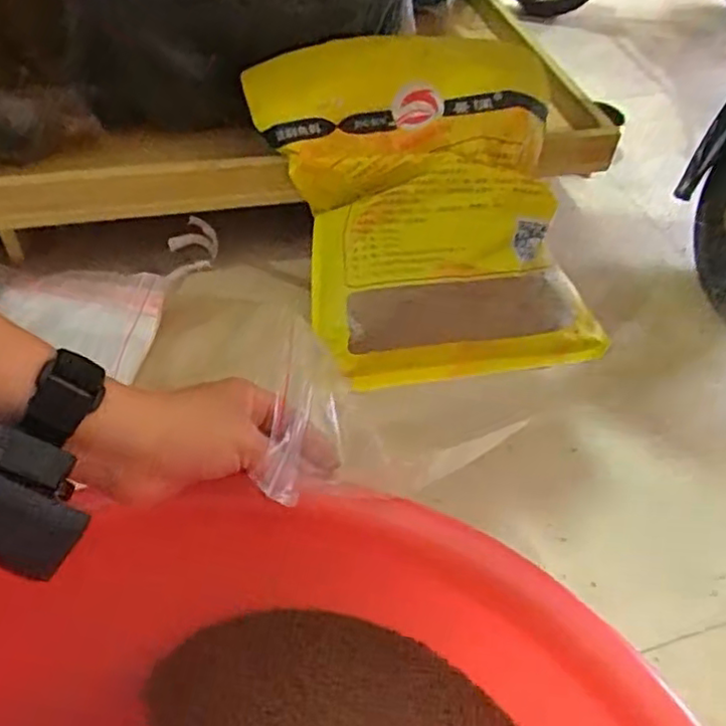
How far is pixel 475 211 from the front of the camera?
26.49 inches

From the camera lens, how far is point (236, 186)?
0.68 meters

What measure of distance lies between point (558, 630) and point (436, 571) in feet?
0.24

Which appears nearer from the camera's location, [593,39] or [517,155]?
[517,155]

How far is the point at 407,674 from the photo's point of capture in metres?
0.42

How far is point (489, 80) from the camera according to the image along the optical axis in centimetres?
69.9

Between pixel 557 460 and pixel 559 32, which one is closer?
pixel 557 460

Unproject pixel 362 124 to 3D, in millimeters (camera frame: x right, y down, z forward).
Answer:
(-1, -254, 687)

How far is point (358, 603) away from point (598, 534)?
0.26 m

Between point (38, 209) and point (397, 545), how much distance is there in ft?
1.72

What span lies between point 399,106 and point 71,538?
22.44 inches

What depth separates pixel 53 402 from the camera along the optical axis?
27.4 cm

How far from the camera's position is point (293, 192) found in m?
0.70

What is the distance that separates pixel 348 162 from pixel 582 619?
0.48 metres

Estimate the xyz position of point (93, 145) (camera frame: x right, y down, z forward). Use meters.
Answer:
(-0.293, -0.236, 0.700)

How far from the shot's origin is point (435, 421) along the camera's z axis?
2.329 ft

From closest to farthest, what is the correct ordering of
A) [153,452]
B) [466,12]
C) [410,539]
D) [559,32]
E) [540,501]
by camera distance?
[153,452]
[410,539]
[540,501]
[466,12]
[559,32]

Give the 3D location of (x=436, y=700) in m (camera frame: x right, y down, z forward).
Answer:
(0.047, 0.212, 0.407)

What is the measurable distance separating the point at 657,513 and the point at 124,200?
603mm

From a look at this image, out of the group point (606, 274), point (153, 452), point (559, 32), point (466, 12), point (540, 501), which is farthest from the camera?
point (559, 32)

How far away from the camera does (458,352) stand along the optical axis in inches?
26.51

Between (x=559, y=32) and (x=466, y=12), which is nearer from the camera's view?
(x=466, y=12)

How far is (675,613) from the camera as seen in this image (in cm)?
54.0
